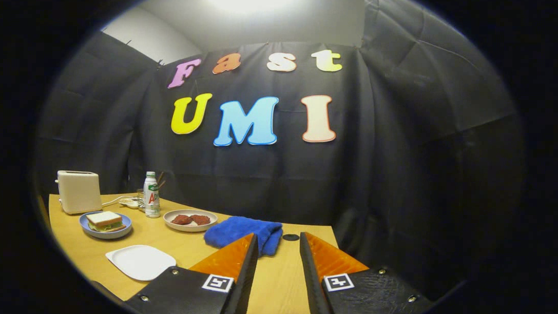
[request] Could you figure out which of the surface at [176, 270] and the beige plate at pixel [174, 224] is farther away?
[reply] beige plate at pixel [174, 224]
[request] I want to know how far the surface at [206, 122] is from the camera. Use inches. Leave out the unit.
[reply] 36.1
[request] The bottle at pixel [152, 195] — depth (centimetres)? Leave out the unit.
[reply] 49.1
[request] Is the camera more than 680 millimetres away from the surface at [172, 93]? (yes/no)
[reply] Yes
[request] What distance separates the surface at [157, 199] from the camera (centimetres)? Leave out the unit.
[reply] 52.1
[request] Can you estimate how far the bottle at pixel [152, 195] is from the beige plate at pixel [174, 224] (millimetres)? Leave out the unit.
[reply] 189
